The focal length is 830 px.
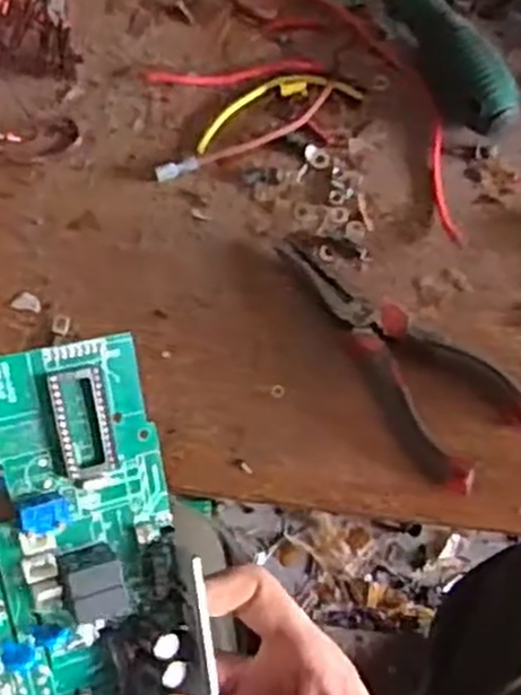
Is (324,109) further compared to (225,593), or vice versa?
(324,109)

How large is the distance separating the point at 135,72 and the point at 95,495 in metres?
0.303

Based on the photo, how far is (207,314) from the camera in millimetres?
441

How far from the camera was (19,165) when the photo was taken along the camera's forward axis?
489mm

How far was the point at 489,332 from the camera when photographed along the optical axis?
42.4cm

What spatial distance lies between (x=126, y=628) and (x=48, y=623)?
29 millimetres

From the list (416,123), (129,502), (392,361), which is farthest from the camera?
(416,123)

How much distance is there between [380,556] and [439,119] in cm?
73.3

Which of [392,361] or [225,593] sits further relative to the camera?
[392,361]

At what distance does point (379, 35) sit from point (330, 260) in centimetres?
14.0

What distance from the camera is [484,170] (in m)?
0.462

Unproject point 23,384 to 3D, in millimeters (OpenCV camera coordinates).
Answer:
(-75, 13, 269)

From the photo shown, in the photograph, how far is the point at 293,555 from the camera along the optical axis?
109.4cm

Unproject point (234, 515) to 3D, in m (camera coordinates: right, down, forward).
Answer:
(-0.036, 0.231, 1.123)

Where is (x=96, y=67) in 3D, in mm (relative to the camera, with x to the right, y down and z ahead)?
(-93, -155, 512)

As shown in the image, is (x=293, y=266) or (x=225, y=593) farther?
(x=293, y=266)

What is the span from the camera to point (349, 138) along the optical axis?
475 millimetres

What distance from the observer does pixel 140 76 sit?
0.508m

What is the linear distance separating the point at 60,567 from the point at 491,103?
12.54 inches

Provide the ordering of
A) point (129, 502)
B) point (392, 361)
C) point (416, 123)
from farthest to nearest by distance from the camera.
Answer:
point (416, 123), point (392, 361), point (129, 502)

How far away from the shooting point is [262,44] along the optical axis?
507mm

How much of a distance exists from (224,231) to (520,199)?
0.511 feet

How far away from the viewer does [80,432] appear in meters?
0.277
